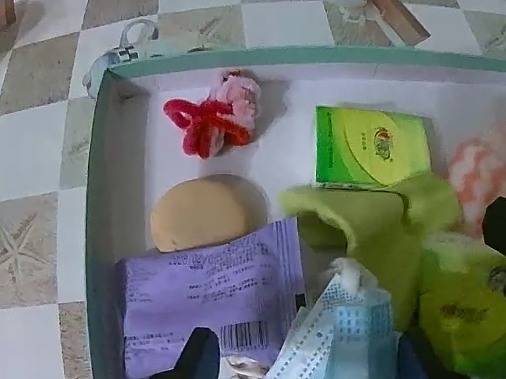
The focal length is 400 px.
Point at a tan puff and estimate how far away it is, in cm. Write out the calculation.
Pixel: (202, 219)
Opposite edges: (149, 221), (243, 205)
Apparent size = sqrt((243 - 149)^2 + (221 - 205)^2) = 95 px
Real size ≈ 4.8 cm
Depth = focal length * real size / apparent size = 400 * 4.8 / 95 = 20.2 cm
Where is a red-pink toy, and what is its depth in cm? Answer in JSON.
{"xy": [214, 110], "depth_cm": 20.7}
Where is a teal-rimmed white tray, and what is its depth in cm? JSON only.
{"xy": [97, 203], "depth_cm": 18.7}
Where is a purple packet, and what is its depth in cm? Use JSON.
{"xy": [209, 301], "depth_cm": 16.4}
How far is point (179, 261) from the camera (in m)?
0.176
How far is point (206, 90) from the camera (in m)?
0.232
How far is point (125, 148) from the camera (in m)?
0.215
